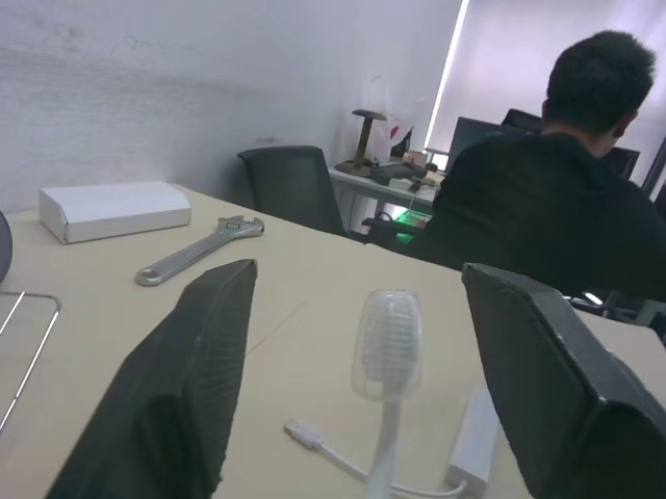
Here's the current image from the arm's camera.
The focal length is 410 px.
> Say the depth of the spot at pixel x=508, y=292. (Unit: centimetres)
8.2
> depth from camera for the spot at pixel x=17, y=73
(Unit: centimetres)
64.6
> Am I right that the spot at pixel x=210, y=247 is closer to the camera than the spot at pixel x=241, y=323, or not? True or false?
false
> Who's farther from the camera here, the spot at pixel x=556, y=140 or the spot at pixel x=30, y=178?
spot at pixel x=556, y=140
